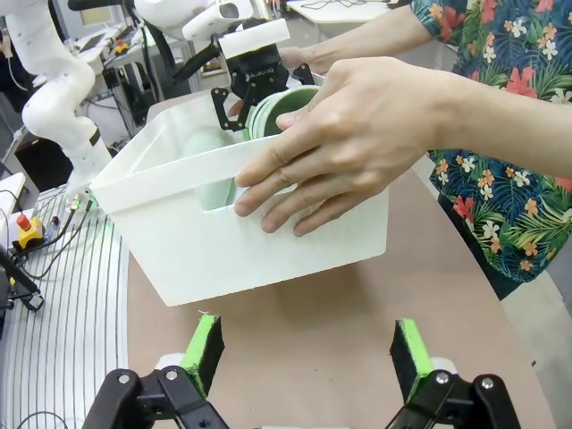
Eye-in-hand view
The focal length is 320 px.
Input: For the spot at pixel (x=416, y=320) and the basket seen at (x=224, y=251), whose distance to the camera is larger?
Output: The spot at pixel (x=416, y=320), I'd say.
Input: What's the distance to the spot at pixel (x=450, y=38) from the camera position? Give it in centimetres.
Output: The camera is 47.7 cm from the spot at pixel (x=450, y=38).
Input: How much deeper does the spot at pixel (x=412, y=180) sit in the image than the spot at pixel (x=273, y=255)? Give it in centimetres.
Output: Close to 30.6 cm.
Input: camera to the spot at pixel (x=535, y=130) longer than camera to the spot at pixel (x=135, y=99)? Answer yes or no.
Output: no
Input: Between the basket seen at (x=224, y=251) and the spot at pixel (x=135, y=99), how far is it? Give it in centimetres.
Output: 261.6 cm or so.
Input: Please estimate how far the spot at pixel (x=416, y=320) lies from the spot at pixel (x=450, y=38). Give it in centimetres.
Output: Roughly 51.0 cm.
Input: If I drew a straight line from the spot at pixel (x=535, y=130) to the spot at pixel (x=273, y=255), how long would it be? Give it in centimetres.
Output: Roughly 26.9 cm.
